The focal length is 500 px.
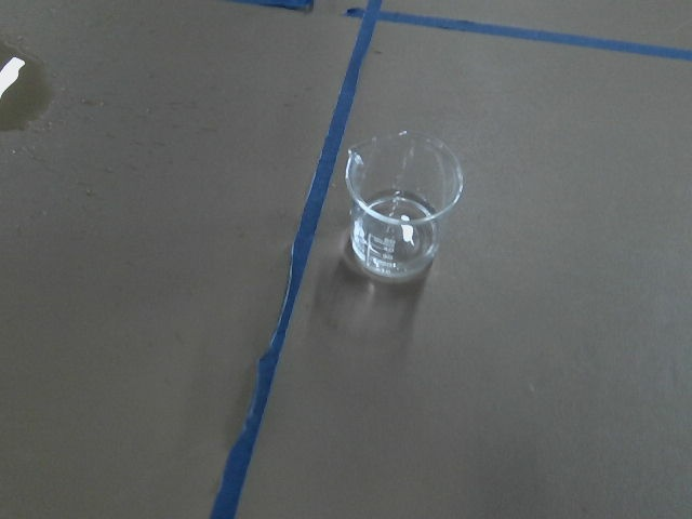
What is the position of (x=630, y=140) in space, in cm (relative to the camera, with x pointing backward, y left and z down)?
(-29.9, -17.0, -7.1)

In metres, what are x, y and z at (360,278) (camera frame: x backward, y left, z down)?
(-0.259, -0.007, 0.011)

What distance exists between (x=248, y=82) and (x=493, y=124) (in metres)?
0.157

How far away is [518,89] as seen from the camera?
12.54 inches

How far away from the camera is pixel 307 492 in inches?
8.40

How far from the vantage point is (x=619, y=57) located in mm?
331

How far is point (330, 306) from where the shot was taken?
0.252m

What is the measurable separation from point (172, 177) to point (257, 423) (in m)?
0.149

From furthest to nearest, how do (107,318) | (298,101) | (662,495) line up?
(298,101), (107,318), (662,495)

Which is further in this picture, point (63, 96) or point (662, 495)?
point (63, 96)

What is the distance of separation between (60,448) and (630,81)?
1.252 ft

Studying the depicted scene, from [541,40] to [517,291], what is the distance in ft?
0.625

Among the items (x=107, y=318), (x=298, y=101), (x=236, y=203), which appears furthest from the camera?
(x=298, y=101)

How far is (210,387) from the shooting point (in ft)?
0.767

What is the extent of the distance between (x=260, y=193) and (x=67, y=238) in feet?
0.349

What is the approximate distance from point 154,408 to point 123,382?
0.020 meters

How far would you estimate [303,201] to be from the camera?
28.0 cm

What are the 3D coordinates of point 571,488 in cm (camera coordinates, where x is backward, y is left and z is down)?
(-21.4, -9.6, 9.9)

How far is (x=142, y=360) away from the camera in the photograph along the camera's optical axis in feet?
0.787

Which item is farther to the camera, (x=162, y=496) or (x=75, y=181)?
(x=75, y=181)

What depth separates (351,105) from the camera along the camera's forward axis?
31.3cm

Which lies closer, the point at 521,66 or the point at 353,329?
the point at 353,329

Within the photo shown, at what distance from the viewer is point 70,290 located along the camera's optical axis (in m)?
0.257
